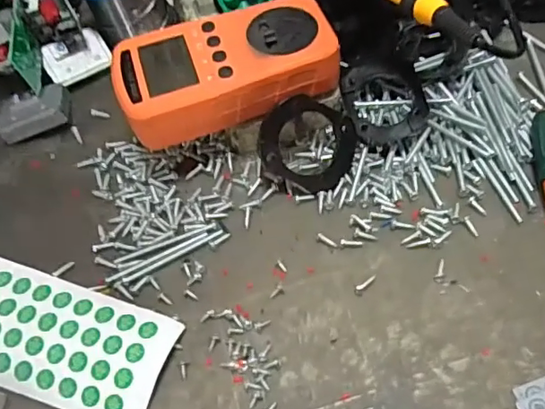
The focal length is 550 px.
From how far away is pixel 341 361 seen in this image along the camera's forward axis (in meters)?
0.278

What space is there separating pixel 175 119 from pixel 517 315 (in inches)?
8.39

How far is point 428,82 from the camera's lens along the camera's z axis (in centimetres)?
35.0

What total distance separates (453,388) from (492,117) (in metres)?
0.171

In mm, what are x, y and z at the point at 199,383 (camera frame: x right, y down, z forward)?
(-37, 91, 285)

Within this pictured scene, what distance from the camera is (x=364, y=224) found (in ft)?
1.038

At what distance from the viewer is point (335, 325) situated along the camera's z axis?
0.946 ft

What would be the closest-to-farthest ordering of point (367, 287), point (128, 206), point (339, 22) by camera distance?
point (367, 287), point (128, 206), point (339, 22)

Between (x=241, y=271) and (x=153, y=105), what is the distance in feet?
0.342

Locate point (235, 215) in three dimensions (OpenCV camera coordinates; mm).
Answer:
(-22, 7, 334)

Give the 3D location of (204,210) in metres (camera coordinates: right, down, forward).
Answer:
(-0.041, 0.003, 0.337)

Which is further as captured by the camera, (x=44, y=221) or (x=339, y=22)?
(x=339, y=22)

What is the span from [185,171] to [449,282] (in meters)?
0.175

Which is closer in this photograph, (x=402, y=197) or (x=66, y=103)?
(x=402, y=197)

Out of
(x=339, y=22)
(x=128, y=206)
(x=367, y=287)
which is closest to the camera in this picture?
(x=367, y=287)

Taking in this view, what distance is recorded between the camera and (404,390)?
268 millimetres

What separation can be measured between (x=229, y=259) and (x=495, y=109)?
19.3cm

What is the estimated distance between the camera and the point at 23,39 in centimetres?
37.7

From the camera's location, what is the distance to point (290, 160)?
352 mm

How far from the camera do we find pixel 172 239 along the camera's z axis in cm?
32.8

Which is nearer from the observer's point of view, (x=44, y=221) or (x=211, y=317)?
(x=211, y=317)

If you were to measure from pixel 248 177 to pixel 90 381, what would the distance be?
0.145 m

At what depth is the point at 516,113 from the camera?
0.337 metres
